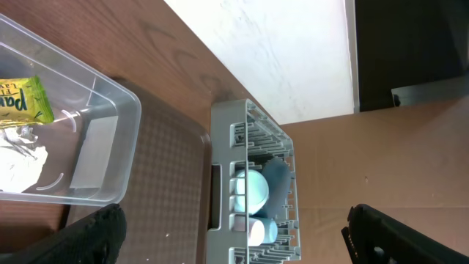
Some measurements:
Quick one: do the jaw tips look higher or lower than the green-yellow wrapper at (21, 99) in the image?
lower
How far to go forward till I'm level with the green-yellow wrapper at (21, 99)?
148 millimetres
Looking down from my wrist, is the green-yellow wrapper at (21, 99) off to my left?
yes
